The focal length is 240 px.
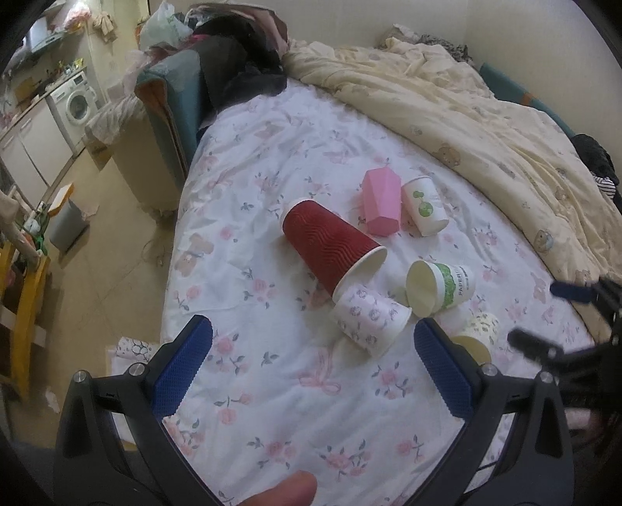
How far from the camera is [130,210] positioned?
0.954 m

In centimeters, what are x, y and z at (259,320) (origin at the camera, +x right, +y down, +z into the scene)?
(-6.4, 8.4, 27.1)

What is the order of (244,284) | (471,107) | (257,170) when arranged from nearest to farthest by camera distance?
(244,284) → (257,170) → (471,107)

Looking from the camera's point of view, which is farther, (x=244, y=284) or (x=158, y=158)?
(x=158, y=158)

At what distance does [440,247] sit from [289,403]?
1.058 ft

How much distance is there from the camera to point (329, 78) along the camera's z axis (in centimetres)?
60.6

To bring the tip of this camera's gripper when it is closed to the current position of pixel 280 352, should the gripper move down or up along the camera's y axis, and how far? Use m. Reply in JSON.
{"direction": "down", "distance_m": 0.082}

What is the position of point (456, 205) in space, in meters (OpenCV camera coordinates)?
(0.280, -0.086, 0.402)

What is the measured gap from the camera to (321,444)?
0.194 metres

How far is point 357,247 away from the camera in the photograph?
0.249m

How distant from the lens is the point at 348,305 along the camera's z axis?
0.238 metres

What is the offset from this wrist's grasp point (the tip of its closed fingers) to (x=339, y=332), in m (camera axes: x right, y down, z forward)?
(0.032, 0.064, 0.143)

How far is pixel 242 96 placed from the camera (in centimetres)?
57.6

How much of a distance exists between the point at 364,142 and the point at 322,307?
15.09 inches

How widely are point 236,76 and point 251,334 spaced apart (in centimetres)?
88.6

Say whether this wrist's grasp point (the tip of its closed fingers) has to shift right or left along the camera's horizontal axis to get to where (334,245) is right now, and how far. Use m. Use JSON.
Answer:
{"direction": "right", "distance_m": 0.024}

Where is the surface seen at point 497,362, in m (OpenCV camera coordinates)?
(0.272, 0.166, 0.245)

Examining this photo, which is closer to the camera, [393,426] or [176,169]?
[393,426]

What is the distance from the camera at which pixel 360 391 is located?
23.7 centimetres

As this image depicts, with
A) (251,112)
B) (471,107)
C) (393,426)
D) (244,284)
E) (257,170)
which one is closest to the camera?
(393,426)

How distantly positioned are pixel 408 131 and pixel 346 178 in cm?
23.6

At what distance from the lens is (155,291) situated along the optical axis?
75.2 centimetres

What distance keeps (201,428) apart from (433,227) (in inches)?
16.35

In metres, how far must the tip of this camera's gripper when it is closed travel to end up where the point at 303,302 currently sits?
0.163

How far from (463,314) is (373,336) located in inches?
6.73

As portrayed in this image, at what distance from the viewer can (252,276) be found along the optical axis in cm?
30.0

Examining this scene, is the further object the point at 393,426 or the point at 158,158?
the point at 158,158
